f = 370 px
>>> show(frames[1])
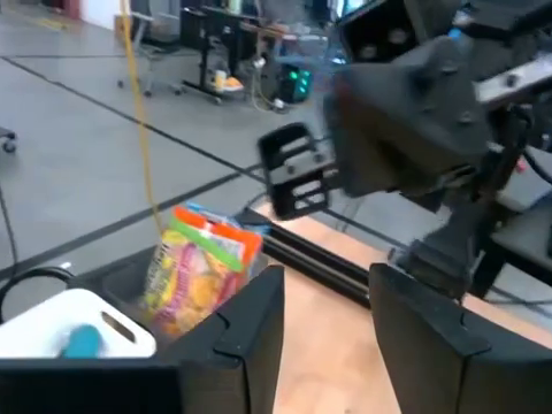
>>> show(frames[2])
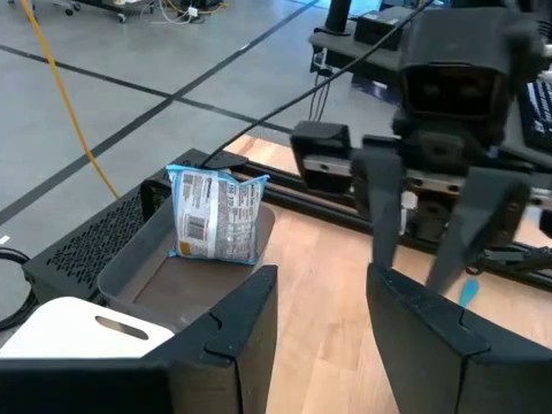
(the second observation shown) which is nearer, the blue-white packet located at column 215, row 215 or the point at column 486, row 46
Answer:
the point at column 486, row 46
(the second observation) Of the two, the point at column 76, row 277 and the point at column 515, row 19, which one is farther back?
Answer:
the point at column 76, row 277
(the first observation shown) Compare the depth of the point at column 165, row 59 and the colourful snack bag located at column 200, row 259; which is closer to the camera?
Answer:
the colourful snack bag located at column 200, row 259
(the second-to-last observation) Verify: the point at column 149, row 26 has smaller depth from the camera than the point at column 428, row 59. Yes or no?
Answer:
no
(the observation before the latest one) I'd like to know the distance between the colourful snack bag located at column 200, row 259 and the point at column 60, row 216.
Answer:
~1.91 m
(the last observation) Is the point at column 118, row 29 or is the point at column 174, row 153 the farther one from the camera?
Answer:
the point at column 118, row 29
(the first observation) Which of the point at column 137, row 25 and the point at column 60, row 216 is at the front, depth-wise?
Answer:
the point at column 60, row 216
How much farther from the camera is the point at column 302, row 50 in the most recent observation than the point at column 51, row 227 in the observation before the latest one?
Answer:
1.78 m
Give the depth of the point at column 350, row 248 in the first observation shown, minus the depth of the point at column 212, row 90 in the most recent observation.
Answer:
-2.10 m
